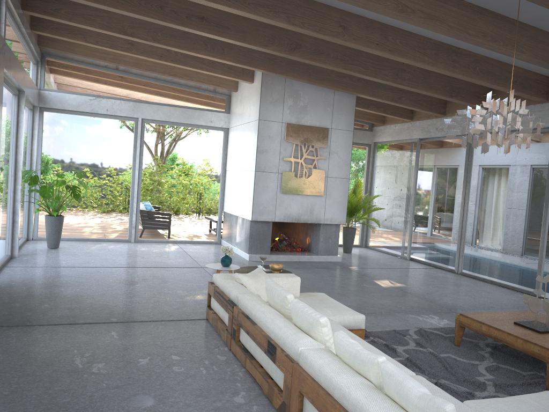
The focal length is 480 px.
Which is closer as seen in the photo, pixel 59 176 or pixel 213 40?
pixel 213 40

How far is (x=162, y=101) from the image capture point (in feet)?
34.0

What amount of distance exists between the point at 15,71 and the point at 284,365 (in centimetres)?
587

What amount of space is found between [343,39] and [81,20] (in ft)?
13.1

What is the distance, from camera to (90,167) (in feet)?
32.7

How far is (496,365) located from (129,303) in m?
3.94

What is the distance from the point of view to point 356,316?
15.6 feet

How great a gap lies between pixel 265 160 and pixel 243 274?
4.55 meters

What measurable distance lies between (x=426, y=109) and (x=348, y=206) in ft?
9.06

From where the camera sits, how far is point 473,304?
22.3 ft

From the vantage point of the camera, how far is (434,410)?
81.2 inches

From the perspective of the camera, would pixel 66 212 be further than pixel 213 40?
Yes

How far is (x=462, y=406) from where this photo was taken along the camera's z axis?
2816 mm

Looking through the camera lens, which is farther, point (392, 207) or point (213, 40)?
point (392, 207)

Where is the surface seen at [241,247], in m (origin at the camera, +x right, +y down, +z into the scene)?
(-0.67, 0.84, 9.62)

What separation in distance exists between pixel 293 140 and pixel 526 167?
411 centimetres

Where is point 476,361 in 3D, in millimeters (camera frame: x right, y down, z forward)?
(1886, 1450, 4442)

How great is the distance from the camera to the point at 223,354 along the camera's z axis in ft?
13.8

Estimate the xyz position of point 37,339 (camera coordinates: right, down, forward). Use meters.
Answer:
(-2.10, 1.18, 4.22)

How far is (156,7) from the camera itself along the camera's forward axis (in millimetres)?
6437

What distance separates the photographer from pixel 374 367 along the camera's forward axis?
2544mm

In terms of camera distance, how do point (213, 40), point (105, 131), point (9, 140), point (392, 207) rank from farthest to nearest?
point (392, 207), point (105, 131), point (213, 40), point (9, 140)

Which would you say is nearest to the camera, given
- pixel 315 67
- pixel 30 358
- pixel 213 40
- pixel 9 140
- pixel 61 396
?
pixel 61 396
